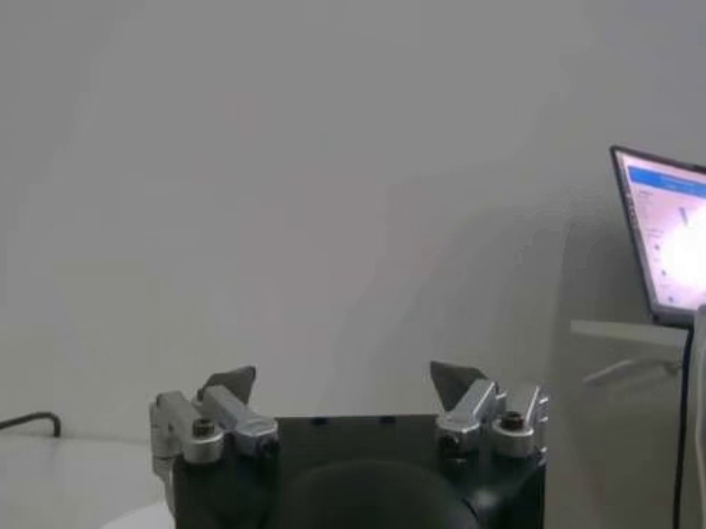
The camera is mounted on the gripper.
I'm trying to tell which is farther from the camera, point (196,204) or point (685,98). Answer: Point (685,98)
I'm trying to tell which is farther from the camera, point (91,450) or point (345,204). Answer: Point (345,204)
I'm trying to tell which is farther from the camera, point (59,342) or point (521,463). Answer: Point (59,342)
